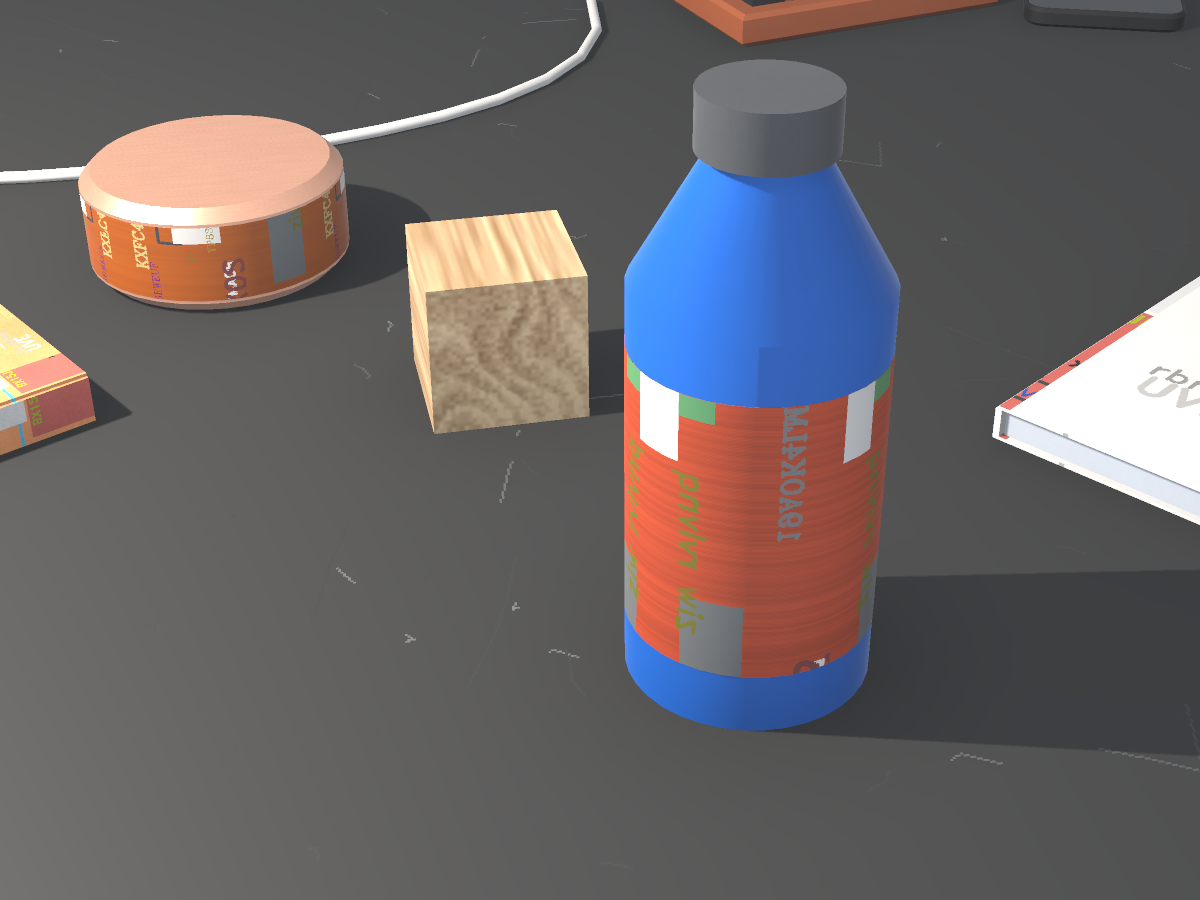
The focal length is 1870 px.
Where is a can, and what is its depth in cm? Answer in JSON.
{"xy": [215, 211], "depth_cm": 57.4}
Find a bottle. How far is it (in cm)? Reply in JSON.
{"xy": [757, 412], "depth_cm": 37.3}
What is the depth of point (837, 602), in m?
0.405
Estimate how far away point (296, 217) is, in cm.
58.6
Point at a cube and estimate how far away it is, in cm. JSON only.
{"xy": [498, 320], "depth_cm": 51.2}
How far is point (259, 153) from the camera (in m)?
0.610
